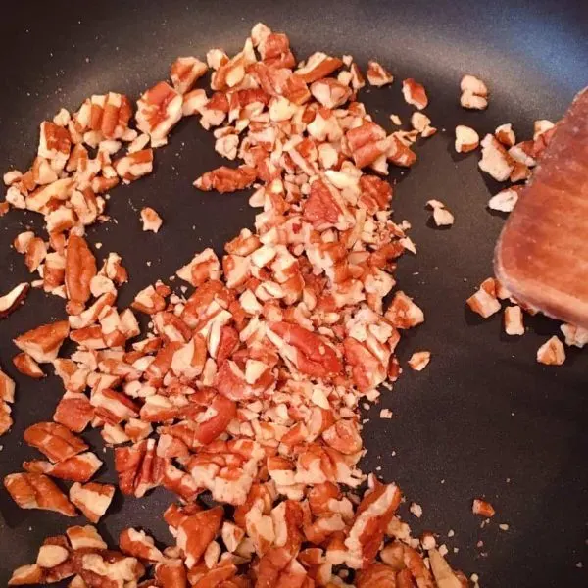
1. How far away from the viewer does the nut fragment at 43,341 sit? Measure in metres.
0.302 metres.
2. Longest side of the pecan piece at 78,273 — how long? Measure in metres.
0.021 metres.
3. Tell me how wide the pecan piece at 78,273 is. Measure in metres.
0.008 metres.
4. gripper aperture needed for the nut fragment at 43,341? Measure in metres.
0.010 metres.
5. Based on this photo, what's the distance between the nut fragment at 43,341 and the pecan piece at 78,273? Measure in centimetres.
2.2 centimetres.
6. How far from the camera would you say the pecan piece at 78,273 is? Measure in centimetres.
31.0 centimetres.
